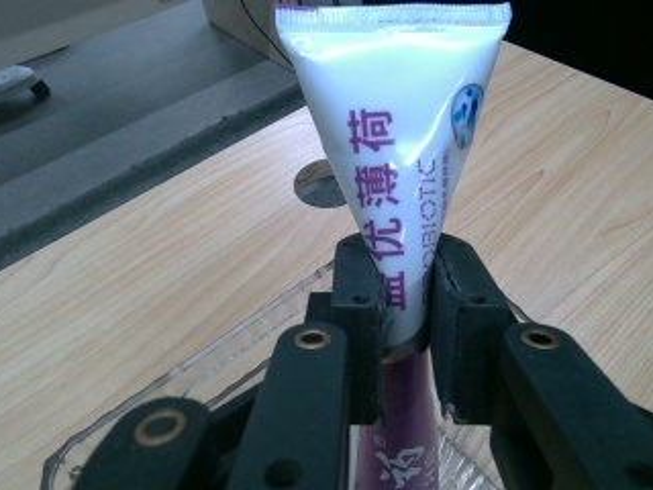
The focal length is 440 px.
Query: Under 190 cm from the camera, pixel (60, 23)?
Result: yes
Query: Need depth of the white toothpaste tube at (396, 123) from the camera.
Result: 7.8 cm
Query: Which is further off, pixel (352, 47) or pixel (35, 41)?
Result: pixel (35, 41)
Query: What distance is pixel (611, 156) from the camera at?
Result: 30.1 cm
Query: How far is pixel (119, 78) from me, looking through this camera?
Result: 161.5 cm
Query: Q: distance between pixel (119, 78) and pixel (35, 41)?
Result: 57.6 cm
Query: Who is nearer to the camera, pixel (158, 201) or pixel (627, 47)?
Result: pixel (158, 201)
